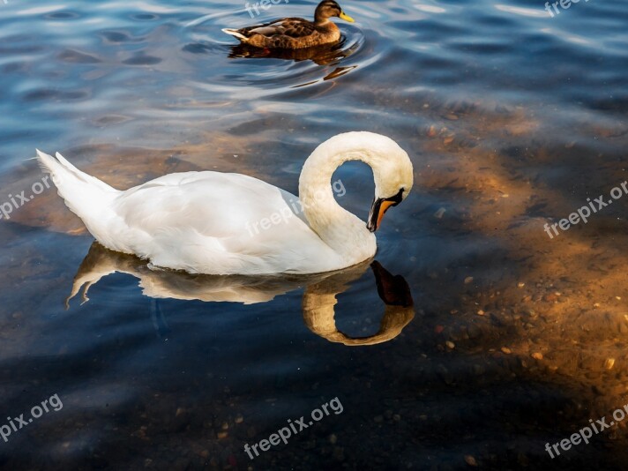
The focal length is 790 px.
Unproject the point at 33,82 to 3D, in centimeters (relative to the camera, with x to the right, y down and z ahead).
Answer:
(-349, -190, 981)

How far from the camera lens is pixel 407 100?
8.78m

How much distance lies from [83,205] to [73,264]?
47 centimetres

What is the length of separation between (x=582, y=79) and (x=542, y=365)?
5.13 metres

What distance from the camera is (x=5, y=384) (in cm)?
500

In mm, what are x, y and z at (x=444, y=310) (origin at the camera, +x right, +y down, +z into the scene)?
(918, 522, 5527)

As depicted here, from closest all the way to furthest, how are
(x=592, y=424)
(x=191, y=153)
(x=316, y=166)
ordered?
1. (x=592, y=424)
2. (x=316, y=166)
3. (x=191, y=153)

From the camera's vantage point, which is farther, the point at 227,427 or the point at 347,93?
the point at 347,93

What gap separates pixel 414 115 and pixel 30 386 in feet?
16.4

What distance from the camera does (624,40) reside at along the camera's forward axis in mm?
9990

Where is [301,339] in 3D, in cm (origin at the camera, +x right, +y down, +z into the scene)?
(-9, 70, 531)

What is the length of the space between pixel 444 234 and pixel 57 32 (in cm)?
758

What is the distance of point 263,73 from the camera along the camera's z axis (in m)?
9.95

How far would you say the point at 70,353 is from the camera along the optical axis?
5238mm

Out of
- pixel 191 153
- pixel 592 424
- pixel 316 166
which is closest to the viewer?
pixel 592 424

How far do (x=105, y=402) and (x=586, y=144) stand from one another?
5.18 metres

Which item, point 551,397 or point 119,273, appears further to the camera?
point 119,273

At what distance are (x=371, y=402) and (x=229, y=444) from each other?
88 cm

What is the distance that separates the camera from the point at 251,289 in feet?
19.1

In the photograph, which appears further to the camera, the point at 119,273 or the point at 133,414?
the point at 119,273

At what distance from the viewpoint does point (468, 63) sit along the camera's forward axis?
973 cm

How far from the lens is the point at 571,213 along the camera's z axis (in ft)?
21.8

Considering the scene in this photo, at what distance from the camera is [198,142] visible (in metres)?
8.12
